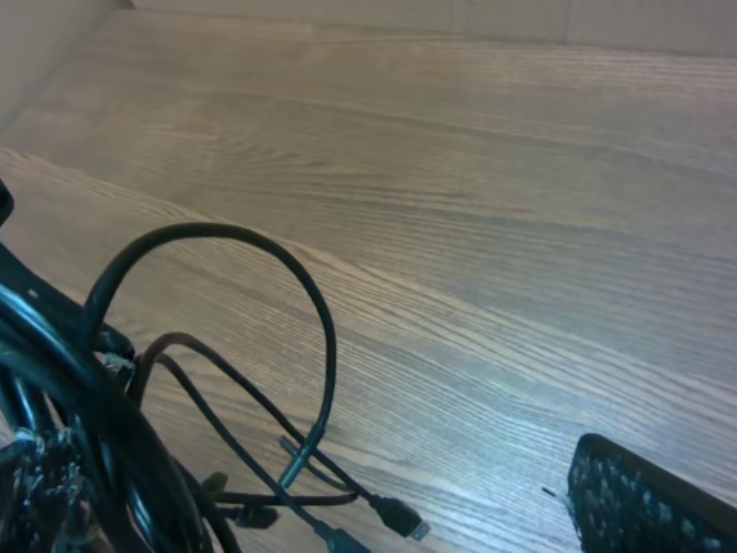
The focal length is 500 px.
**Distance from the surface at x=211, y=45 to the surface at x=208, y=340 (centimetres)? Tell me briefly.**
Close to 55.1 cm.

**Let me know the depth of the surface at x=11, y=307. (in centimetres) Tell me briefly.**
11.5 cm or so.

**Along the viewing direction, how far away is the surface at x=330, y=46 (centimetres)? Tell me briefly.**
That's 74.2 cm.

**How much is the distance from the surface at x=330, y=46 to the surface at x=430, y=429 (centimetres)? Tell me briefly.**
Straight line: 57.5 cm.

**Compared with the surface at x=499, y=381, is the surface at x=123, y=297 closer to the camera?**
no

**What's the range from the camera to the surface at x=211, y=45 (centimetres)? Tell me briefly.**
Around 82.2 cm.

